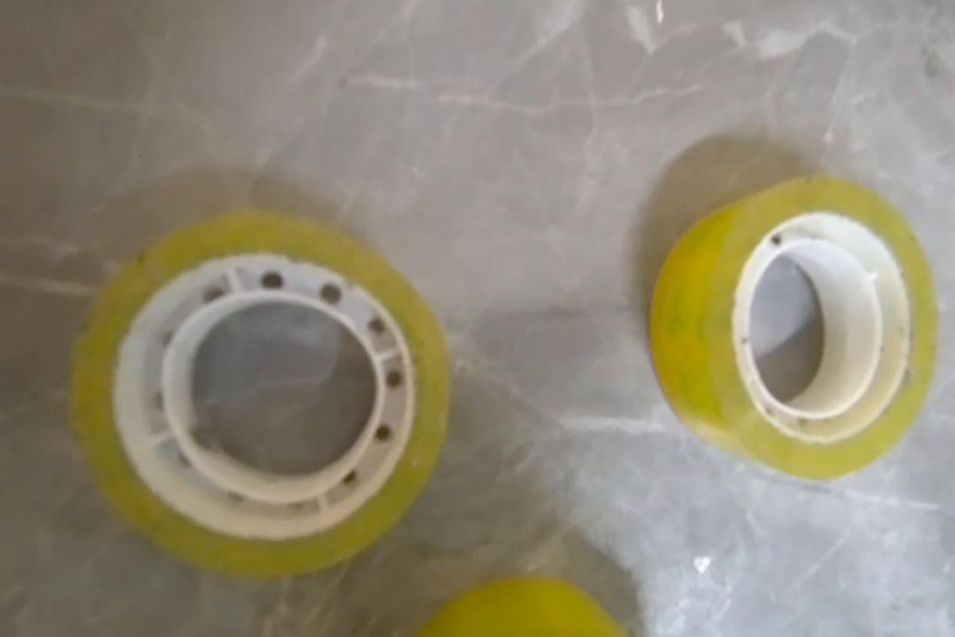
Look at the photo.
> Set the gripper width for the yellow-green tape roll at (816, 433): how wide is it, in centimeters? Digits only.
5.0
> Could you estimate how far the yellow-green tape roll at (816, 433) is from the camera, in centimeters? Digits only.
9.9
